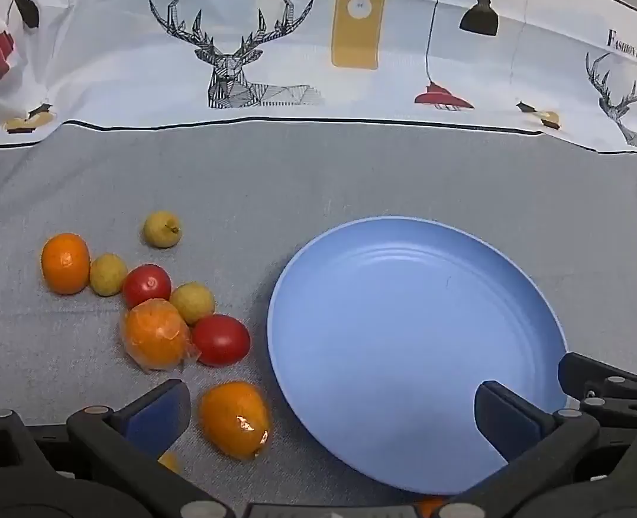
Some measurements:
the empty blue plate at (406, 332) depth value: 28.3 centimeters
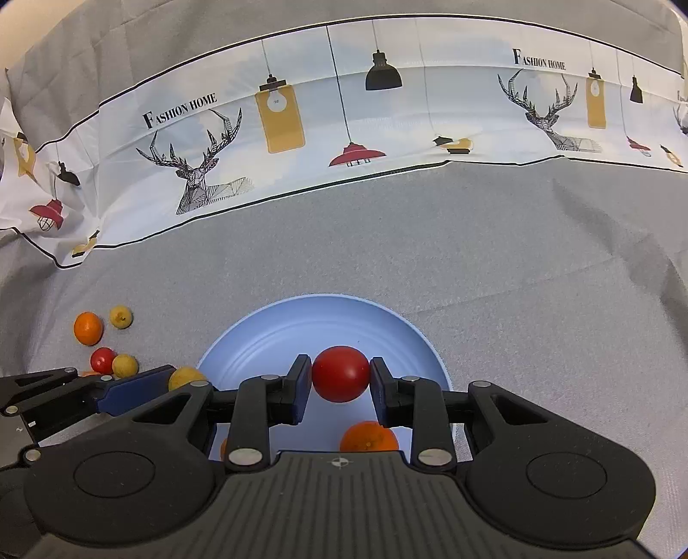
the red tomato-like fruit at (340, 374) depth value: 13.2 centimeters
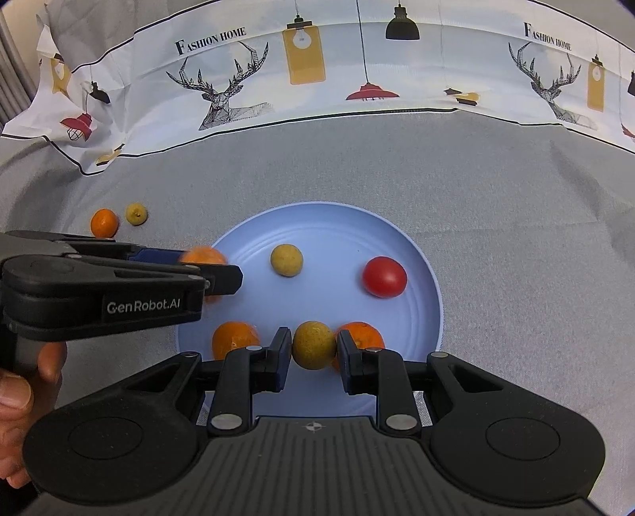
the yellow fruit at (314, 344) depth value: 13.3 centimeters
